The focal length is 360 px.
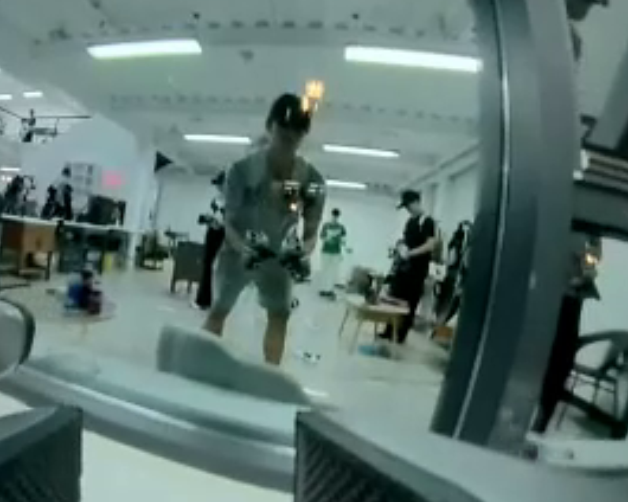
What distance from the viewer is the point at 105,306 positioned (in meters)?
1.40

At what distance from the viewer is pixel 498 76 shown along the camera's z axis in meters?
0.75

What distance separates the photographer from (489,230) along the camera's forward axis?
2.513 ft

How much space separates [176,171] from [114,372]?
438.6cm

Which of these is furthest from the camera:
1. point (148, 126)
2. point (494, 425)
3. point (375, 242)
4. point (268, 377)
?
point (375, 242)

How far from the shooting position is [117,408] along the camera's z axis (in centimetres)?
68.3

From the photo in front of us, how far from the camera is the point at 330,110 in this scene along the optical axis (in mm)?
4635

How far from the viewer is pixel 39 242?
331.2 centimetres

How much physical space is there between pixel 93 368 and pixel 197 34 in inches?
128.92

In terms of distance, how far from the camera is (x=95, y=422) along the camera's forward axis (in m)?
0.63

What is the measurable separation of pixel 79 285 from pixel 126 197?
3.35 metres

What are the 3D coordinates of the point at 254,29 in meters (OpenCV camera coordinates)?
(-0.432, -2.059, 2.992)

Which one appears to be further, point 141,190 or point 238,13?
point 141,190

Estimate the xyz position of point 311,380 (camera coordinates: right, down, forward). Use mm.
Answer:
(12, 895, 2482)

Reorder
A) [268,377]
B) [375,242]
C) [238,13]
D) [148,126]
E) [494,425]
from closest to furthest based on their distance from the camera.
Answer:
[494,425], [268,377], [238,13], [148,126], [375,242]

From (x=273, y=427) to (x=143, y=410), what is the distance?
12.32 inches

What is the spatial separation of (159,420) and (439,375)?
2920mm

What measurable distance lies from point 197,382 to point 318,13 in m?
3.01

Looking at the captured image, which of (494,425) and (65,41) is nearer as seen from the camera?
(494,425)

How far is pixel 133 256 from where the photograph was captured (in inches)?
176.70

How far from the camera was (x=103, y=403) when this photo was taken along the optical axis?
2.223 feet

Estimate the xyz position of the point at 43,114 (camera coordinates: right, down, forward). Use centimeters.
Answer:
(-357.1, -194.9, 371.6)
